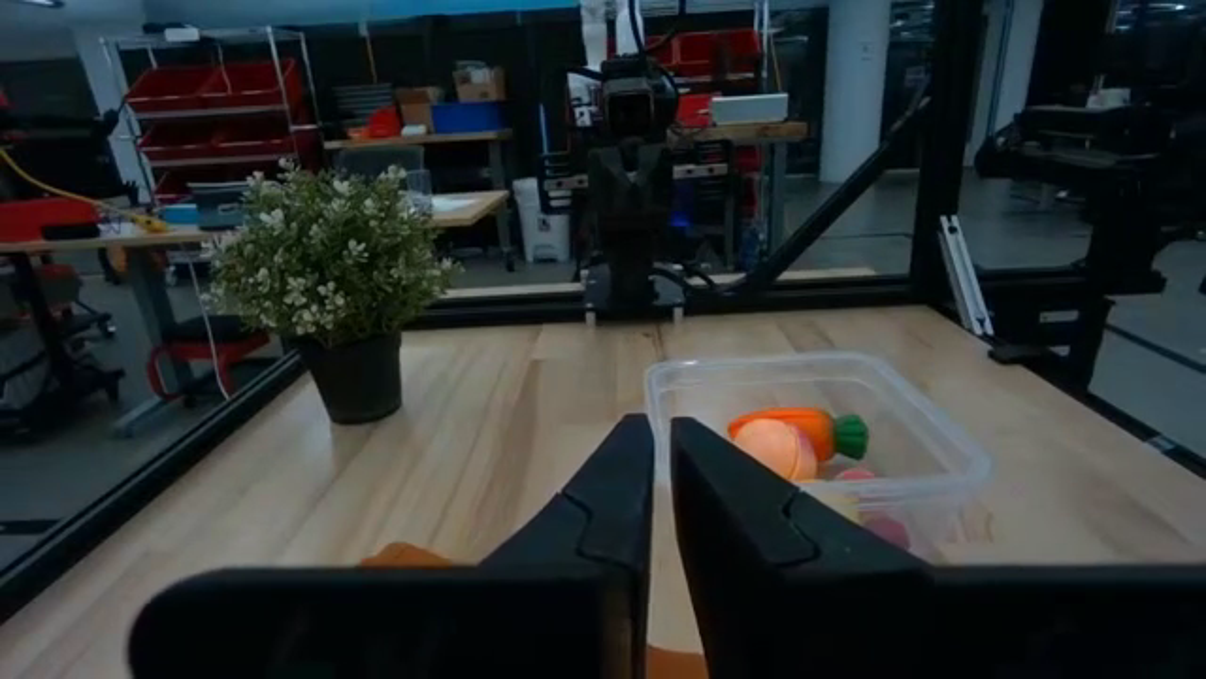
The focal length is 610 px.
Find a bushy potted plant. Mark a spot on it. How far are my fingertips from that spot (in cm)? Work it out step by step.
Where the fingertips would meet: pixel (663, 452), depth ≈ 11.0 cm
Bushy potted plant: pixel (332, 272), depth ≈ 45.6 cm
Forward = object depth − fingertip depth = 45.6 − 11.0 = 34.6 cm
Right of the fingertips ≈ -21.6 cm
Down from the fingertips ≈ -7.4 cm
Distance = √(forward² + right² + down²) = √(34.6² + (-21.6)² + (-7.4)²) = 41.5 cm
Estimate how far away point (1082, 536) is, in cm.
35.1
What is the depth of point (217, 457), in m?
0.498
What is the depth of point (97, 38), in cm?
428.2
